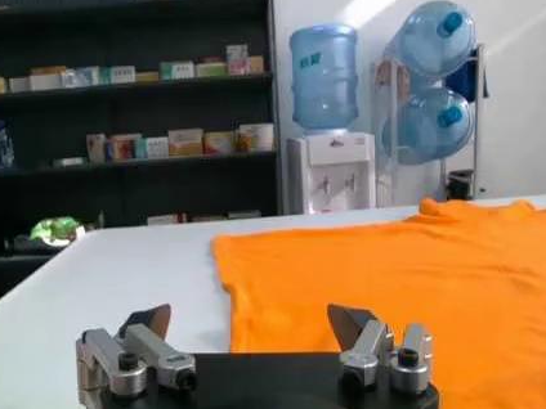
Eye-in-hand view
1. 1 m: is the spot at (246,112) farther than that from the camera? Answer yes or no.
yes
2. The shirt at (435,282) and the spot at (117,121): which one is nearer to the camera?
the shirt at (435,282)
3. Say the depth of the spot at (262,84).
around 182.0 cm
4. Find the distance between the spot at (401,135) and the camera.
around 175.3 cm
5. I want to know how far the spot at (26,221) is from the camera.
around 191.0 cm
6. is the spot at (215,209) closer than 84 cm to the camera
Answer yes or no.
no
